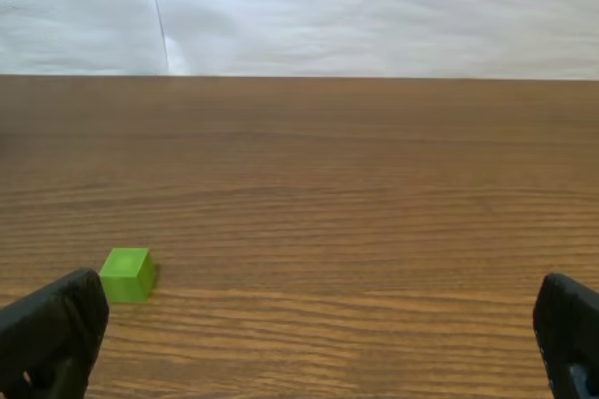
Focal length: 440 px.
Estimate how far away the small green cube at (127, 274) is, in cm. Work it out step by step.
Physical size ~ 3.5 cm
Endpoints: (127, 248), (127, 301)
Apparent size = 301 - 248 = 53 px
Depth = focal length * physical size / apparent size = 440 * 3.5 / 53 = 29.1 cm
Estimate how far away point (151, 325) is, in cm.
28.6
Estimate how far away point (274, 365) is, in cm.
26.2
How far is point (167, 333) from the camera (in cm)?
28.1
